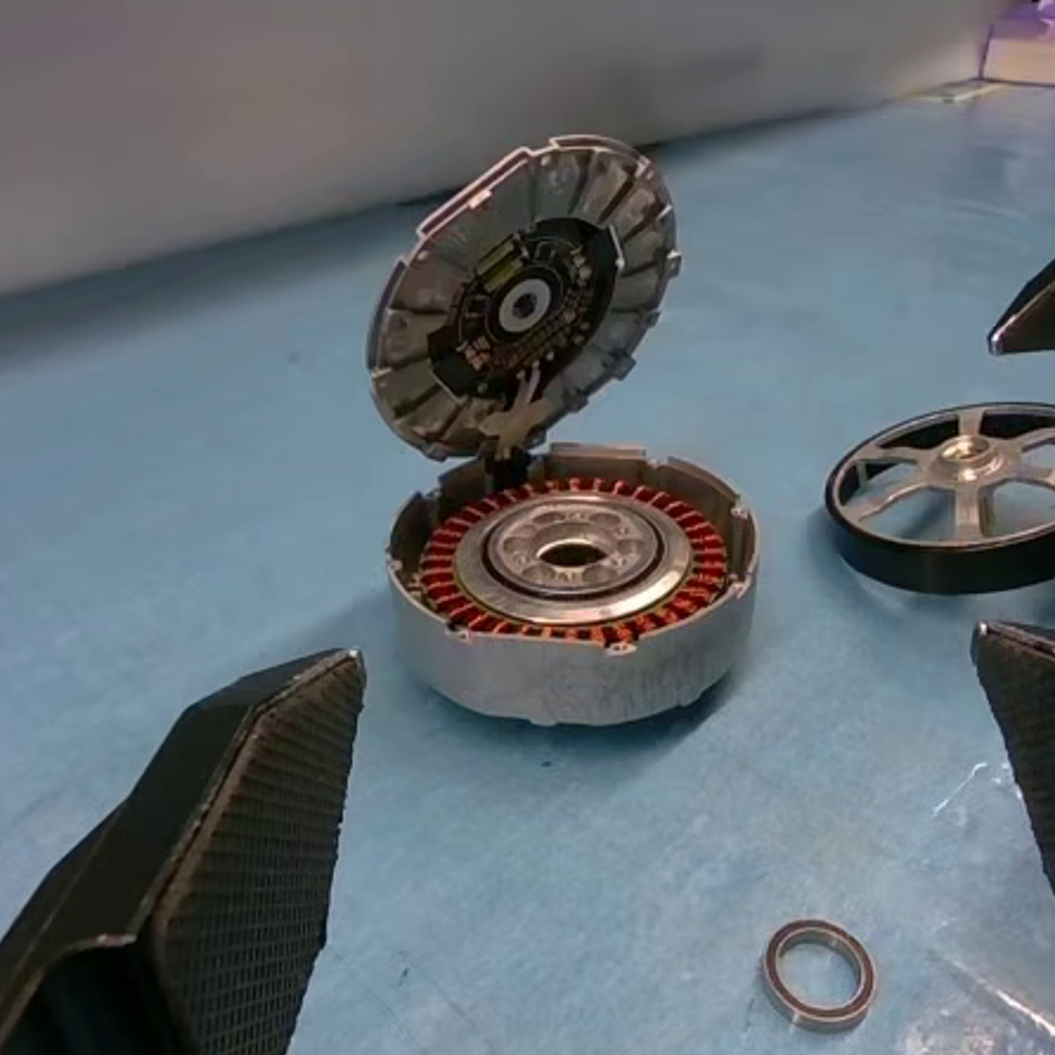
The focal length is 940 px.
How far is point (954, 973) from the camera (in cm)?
17.3
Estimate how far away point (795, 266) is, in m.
0.50
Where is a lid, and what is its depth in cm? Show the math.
Location: (523, 296)
Edges: (382, 411), (664, 184)
Span in pixels = √((664 - 382)² + (411 - 184)²) = 362 px
Real span ≈ 9.0 cm
Depth = focal length · real span / span in pixels = 940 · 9.0 / 362 = 23.4 cm
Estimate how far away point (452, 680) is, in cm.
21.5
